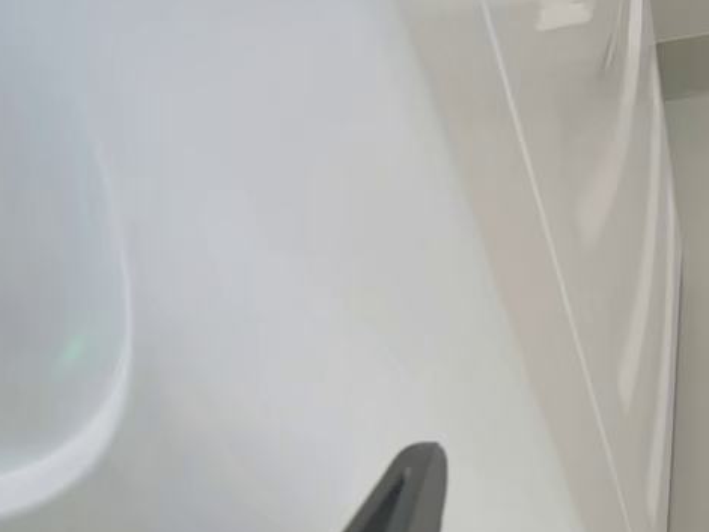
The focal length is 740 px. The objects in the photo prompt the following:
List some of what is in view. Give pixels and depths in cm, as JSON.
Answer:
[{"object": "washing machine", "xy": [253, 180], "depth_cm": 17.2}]

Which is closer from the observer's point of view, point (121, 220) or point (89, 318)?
point (121, 220)

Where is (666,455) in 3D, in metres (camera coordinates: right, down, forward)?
(0.185, 0.114, 0.409)

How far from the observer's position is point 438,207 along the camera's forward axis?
159 millimetres

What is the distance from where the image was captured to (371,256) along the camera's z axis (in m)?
0.17

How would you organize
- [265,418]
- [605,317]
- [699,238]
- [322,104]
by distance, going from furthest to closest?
1. [699,238]
2. [605,317]
3. [265,418]
4. [322,104]

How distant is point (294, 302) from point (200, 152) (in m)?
0.04

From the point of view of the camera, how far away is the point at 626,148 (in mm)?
357

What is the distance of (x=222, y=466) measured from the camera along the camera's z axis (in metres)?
0.25

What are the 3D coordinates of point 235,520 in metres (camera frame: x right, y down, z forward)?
(-0.041, 0.091, 0.276)

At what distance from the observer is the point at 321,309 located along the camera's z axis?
191 mm

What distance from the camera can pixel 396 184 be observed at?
15.9cm

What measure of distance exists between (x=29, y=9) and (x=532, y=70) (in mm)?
117

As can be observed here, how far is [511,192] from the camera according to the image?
183mm

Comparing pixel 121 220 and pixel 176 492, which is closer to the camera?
pixel 121 220

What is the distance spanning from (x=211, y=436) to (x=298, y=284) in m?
0.08

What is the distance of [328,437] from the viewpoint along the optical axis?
22.6cm

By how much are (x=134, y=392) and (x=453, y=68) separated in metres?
0.14
